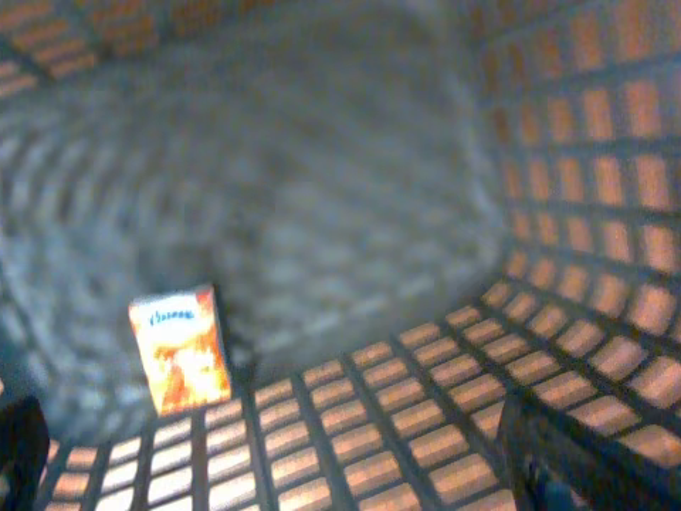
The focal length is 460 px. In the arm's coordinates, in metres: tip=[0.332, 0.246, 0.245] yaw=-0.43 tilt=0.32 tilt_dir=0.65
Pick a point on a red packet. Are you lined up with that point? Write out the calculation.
Red packet: at (172, 318)
Going straight down, the gripper lands at: (224, 248)
Gap right in the picture ~ -0.034 m
Gap up in the picture ~ -0.041 m
Picture right, in the arm's axes = (cos(yaw), sin(yaw)) = (cos(-0.43), sin(-0.43)) = (0.909, -0.417)
Picture up, in the arm's axes = (-sin(yaw), cos(yaw)) = (0.417, 0.909)
Move = gap right * picture right + gap up * picture up = -0.034 * (0.909, -0.417) + (-0.041) * (0.417, 0.909) = (-0.048, -0.023) m
New position = tip + move = (0.332, 0.246) + (-0.048, -0.023) = (0.284, 0.223) m
Length of the move = sqrt((-0.048)**2 + (-0.023)**2) = 0.053 m
Lined up (within 0.02 m)? 0.053 >= 0.02, so no
